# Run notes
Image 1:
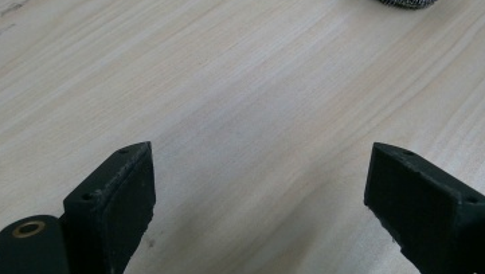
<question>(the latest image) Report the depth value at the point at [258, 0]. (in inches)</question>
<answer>About 6.7 in.</answer>
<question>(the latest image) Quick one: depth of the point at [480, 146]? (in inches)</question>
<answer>About 5.5 in.</answer>
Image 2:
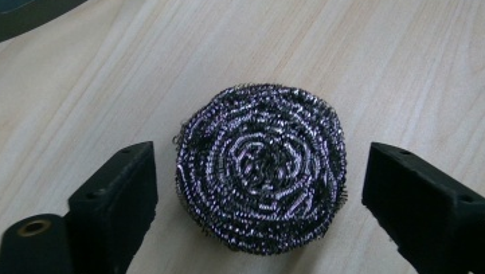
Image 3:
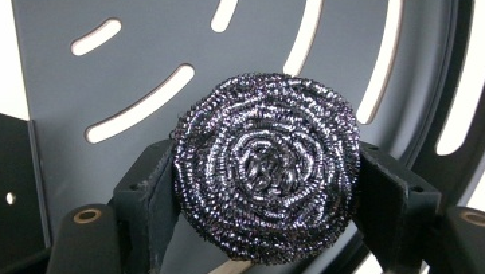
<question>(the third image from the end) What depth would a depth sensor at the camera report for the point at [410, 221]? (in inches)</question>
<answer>About 3.1 in.</answer>
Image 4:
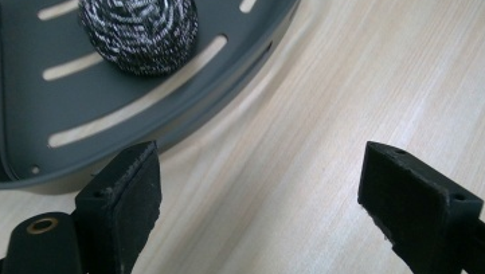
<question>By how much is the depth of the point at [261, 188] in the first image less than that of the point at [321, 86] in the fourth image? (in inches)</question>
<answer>2.0 in.</answer>
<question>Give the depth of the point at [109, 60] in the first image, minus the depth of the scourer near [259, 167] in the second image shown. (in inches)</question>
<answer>2.5 in.</answer>
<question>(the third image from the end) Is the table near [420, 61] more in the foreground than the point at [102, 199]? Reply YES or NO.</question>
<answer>NO.</answer>
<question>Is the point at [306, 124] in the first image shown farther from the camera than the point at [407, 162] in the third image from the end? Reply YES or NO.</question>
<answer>YES.</answer>
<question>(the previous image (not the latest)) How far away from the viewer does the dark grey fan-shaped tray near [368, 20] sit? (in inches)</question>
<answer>About 5.8 in.</answer>
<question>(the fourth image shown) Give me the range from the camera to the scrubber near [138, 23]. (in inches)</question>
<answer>About 5.3 in.</answer>
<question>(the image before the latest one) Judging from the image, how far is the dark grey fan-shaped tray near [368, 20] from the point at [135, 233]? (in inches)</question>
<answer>About 5.7 in.</answer>
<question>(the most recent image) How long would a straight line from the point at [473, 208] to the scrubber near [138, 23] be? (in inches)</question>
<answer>About 5.5 in.</answer>
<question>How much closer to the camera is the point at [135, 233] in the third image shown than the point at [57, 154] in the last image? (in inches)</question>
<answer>3.5 in.</answer>
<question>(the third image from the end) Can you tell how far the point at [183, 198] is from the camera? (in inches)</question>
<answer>About 3.7 in.</answer>
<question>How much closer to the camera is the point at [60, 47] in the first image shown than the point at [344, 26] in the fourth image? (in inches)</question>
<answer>1.6 in.</answer>
